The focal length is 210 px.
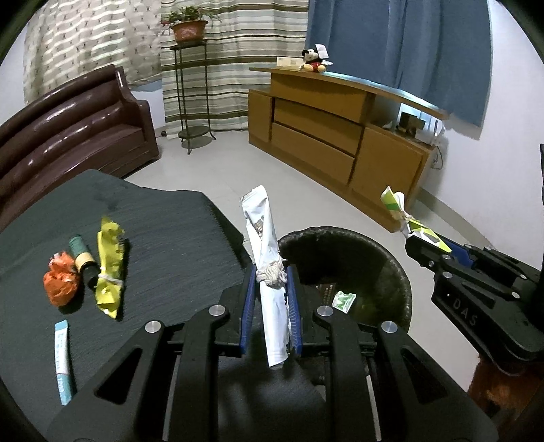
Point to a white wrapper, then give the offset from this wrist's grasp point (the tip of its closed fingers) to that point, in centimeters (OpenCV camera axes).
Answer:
(263, 234), offset (-0.6, -2.6, -0.3)

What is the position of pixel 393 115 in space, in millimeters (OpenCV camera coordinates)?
(693, -609, 964)

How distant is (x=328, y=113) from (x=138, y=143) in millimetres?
1376

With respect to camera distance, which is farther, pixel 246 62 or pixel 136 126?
pixel 246 62

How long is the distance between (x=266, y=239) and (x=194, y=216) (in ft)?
0.398

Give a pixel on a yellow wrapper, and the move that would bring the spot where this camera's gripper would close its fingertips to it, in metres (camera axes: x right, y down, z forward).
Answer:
(108,268), offset (-0.142, 0.007, 0.007)

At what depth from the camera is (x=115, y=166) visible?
121.8 centimetres

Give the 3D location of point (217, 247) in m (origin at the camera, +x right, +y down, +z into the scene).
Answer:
(-0.052, 0.024, 0.187)

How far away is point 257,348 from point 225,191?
1.174m

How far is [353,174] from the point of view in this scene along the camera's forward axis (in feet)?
3.510

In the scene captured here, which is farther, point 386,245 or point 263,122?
point 263,122

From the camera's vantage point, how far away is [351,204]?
1.177 m

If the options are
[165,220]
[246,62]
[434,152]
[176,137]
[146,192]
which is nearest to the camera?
[165,220]

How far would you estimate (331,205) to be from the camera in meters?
1.166

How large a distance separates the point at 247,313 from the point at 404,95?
1130mm

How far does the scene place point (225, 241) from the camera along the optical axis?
19.4cm

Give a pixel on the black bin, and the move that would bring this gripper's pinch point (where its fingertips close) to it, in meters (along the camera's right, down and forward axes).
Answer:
[390, 272], offset (0.181, 0.045, 0.151)

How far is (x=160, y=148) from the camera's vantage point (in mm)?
1704

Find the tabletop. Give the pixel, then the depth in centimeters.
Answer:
[163, 238], 18.9 centimeters

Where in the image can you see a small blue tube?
[64, 364]

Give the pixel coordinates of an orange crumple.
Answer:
[61,284]

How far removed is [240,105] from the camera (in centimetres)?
178.5

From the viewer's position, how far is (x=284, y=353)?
88mm
